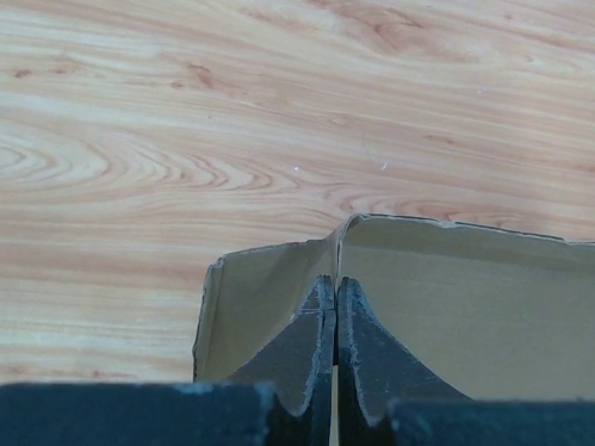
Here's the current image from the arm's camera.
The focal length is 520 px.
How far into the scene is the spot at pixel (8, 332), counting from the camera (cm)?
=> About 27.4cm from the camera.
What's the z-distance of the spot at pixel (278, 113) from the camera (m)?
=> It's 0.371m away.
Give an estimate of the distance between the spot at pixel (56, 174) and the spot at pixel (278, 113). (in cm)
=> It's about 14.8cm.
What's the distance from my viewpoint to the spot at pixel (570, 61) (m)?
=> Looks like 0.465m.
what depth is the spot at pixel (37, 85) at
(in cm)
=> I'd say 34.6cm.
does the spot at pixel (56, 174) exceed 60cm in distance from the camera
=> No
